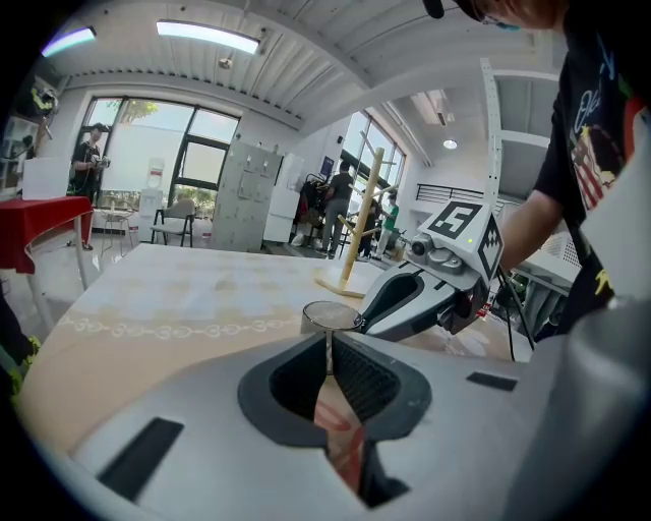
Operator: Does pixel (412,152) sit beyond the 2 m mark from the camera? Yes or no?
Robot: yes
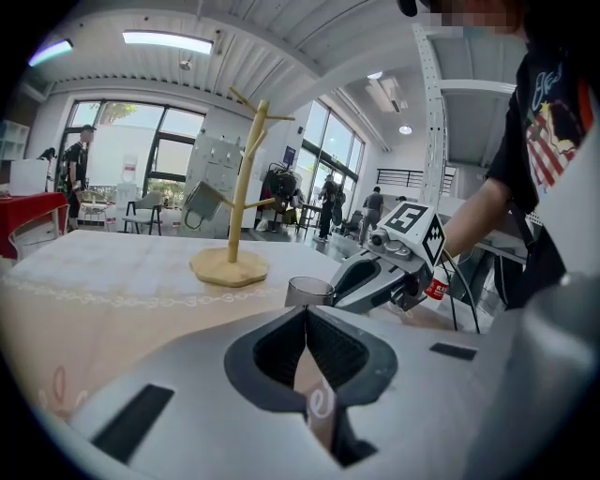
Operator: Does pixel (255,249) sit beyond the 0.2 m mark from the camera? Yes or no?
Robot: yes
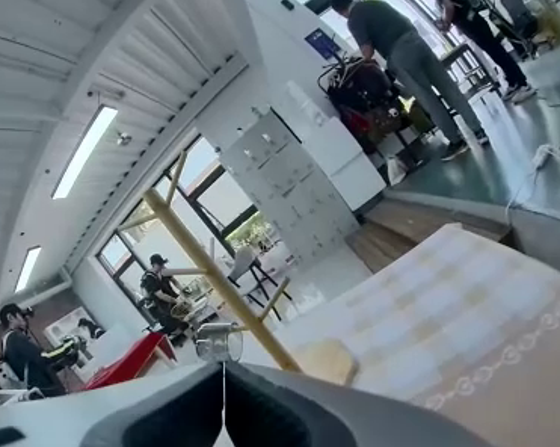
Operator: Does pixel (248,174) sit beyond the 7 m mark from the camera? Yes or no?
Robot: no
